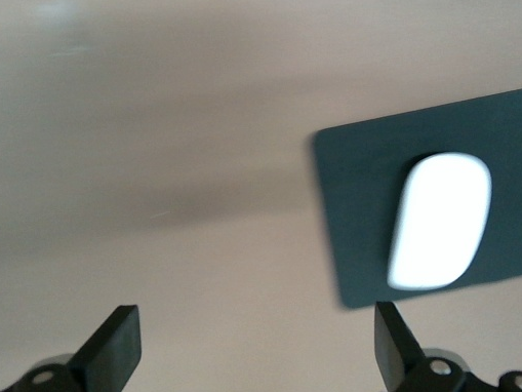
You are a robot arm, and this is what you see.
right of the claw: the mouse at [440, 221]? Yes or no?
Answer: yes
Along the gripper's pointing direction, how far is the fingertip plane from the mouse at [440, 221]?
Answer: 0.114 m
